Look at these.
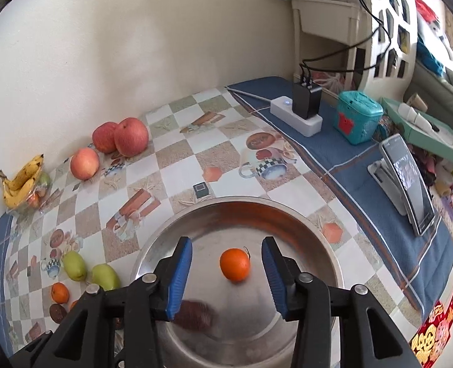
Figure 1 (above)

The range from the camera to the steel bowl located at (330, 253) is 17.8 cm.
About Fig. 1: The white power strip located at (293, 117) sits 34.8 cm from the camera.
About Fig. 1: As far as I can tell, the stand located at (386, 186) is 24.5 cm from the camera.
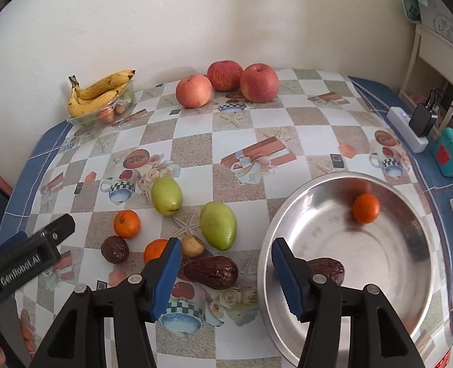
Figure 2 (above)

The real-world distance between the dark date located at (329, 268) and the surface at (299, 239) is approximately 5.4 cm.
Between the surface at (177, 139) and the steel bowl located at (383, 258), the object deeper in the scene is the surface at (177, 139).
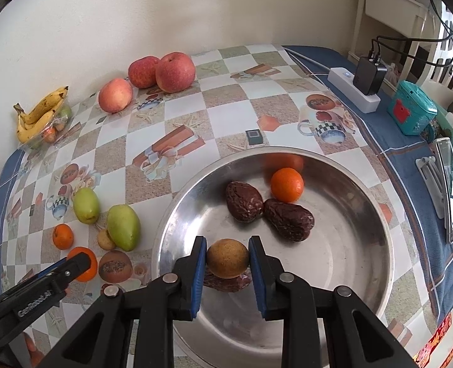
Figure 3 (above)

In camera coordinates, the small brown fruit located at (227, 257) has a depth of 11.0 cm.
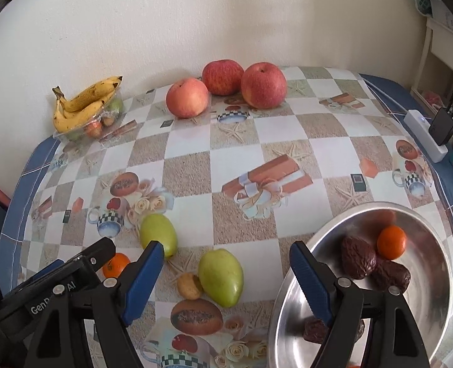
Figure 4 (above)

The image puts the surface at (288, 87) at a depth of 33.3 cm.
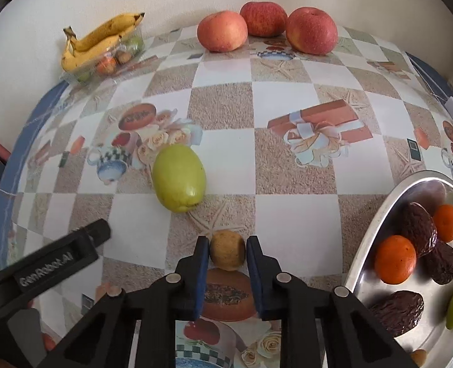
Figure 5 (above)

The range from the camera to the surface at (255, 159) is 15.6 cm.
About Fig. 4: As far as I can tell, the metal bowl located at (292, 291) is 13.4 cm from the camera.
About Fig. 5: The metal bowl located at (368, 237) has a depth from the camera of 9.0 cm.
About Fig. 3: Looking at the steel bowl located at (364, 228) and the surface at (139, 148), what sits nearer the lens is the steel bowl located at (364, 228).
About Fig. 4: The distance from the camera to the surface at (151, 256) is 9.5 cm.
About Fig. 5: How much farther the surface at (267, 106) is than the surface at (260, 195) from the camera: 2.8 cm.
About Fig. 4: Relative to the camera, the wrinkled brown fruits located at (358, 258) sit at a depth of 13.6 cm.
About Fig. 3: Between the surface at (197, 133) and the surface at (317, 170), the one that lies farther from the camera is the surface at (197, 133).
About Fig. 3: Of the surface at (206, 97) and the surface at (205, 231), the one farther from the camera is the surface at (206, 97).
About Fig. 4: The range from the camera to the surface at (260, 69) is 26.6 cm.
